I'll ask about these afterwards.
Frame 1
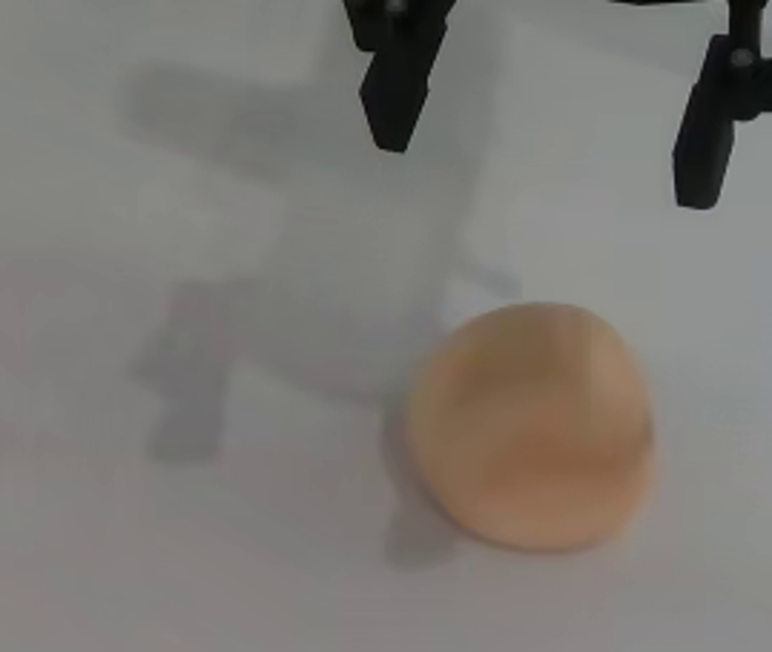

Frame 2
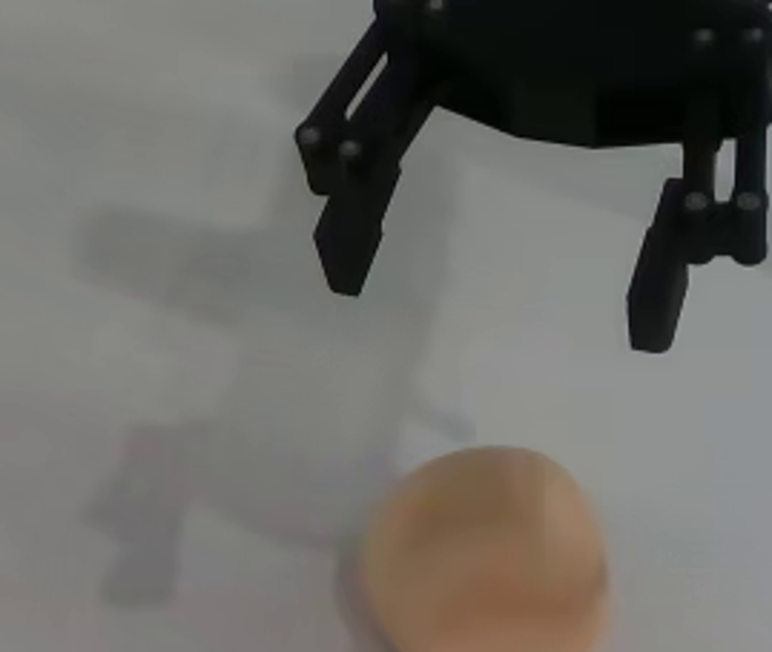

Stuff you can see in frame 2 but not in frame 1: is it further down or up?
up
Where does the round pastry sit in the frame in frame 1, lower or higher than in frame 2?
higher
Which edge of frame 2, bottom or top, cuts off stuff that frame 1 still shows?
bottom
